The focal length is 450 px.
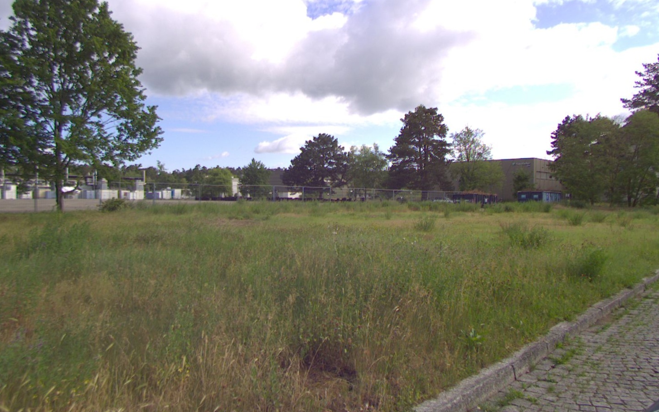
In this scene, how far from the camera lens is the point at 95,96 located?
21.6 m

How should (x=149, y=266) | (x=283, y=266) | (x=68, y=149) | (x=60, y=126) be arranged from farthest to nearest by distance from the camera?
(x=60, y=126), (x=68, y=149), (x=283, y=266), (x=149, y=266)

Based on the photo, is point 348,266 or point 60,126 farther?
point 60,126

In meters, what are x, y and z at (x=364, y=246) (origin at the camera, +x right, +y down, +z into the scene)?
(0.57, 0.66, 7.80)

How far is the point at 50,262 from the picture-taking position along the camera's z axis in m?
6.36

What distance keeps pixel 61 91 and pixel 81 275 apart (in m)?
19.6

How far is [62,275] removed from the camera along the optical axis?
599cm

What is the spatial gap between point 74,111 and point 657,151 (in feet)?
163

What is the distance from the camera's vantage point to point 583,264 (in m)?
7.95

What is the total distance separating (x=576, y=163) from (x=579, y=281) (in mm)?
53599

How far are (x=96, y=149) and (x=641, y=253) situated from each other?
23.8m

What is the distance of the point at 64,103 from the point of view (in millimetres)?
22330

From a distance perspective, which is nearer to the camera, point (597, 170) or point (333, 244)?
point (333, 244)

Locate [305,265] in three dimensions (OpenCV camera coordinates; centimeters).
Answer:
(-37, 84, 659)

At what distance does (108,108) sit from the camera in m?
21.5

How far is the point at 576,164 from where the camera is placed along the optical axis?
54659mm

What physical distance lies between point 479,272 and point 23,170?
24132 millimetres

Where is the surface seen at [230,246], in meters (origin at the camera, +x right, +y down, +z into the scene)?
(-2.04, 0.79, 9.02)

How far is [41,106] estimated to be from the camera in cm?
1959

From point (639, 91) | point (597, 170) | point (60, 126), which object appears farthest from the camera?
point (639, 91)

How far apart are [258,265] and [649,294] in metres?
6.28

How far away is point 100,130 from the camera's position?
20.1 meters
